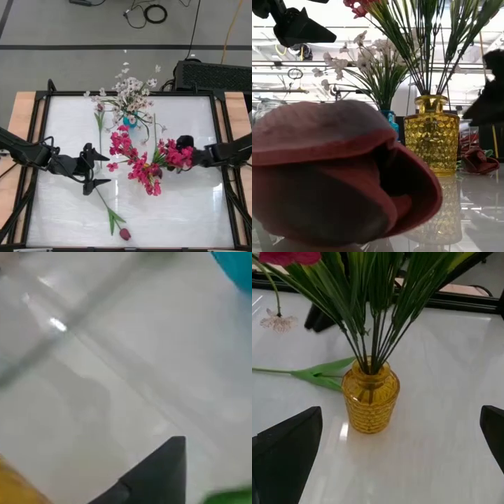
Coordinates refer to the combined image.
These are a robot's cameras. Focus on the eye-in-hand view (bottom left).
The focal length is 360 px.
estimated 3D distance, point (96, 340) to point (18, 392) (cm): 8.2
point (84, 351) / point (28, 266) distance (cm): 26.9
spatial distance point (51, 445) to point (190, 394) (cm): 10.9
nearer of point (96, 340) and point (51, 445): point (51, 445)
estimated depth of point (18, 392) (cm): 34.3
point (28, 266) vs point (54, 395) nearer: point (54, 395)
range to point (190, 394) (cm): 24.2
